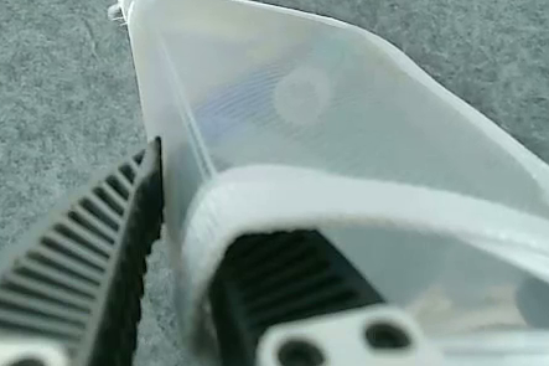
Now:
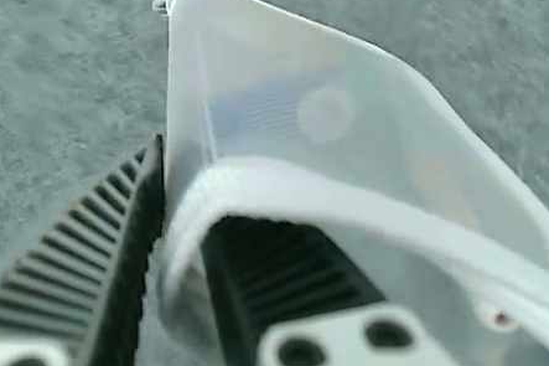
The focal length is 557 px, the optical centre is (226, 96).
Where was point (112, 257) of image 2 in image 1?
on the gripper
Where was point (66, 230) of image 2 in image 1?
on the gripper
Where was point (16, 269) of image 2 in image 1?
on the gripper
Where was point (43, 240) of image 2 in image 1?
on the gripper
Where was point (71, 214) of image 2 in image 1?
on the gripper
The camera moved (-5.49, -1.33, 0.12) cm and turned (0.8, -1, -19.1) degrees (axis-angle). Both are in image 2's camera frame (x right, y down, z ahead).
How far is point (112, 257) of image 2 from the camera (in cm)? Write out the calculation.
In image 1: it moves with the camera, so can't triangulate
Depth ~ 9.4 cm
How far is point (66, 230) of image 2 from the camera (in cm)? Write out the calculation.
In image 1: it moves with the camera, so can't triangulate
Depth ~ 9.8 cm
